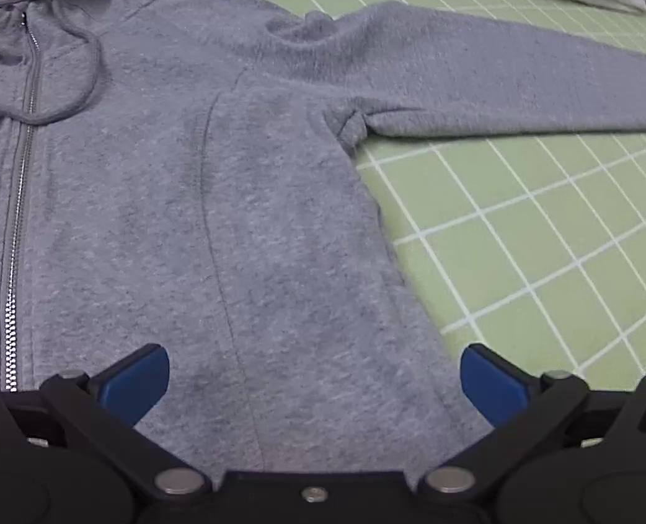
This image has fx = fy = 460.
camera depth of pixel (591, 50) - 13 inches.
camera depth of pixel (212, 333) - 7 inches.
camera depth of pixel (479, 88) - 11 inches.
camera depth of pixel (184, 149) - 8 inches.
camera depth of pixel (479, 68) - 11 inches.
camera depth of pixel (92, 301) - 7 inches.
